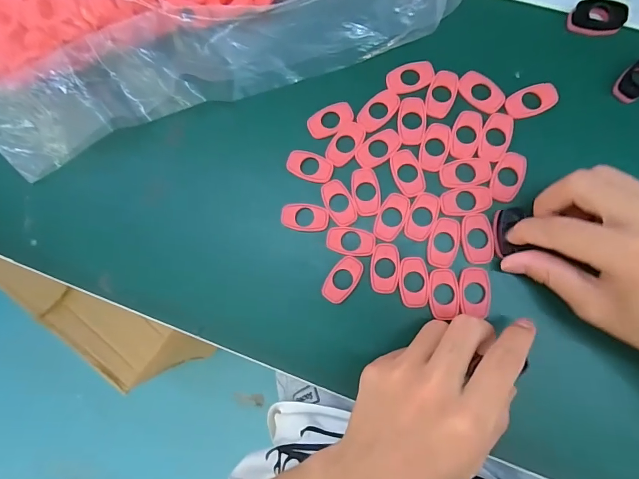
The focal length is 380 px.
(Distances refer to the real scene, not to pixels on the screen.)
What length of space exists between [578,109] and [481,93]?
6.3 cm

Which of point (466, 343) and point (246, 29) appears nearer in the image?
point (466, 343)

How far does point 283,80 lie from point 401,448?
24.4 cm

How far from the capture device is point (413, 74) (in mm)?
262

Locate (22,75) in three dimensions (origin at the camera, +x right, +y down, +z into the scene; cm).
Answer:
(-19.8, -10.9, 25.5)

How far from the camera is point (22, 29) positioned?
0.25 m

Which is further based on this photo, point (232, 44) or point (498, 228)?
point (232, 44)

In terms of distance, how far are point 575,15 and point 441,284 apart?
0.20 meters

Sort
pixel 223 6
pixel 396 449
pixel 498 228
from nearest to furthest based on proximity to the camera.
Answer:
pixel 396 449 < pixel 498 228 < pixel 223 6

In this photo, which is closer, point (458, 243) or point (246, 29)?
point (458, 243)

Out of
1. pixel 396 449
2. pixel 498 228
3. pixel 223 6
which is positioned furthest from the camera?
pixel 223 6

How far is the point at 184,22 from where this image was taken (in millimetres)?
269

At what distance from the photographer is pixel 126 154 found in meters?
0.28

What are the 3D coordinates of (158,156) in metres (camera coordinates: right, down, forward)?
(-0.118, -0.061, 0.281)

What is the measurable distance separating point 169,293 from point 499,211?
0.760 ft

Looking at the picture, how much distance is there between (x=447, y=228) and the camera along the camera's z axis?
24.9cm

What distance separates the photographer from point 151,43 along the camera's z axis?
0.869 feet

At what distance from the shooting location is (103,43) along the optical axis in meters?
0.26

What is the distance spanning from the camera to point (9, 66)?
0.26 meters

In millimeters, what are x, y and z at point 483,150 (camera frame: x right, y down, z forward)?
(108, -59, 252)

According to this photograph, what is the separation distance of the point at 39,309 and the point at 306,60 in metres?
0.69

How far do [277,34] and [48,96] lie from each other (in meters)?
0.16

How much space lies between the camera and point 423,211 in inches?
9.93
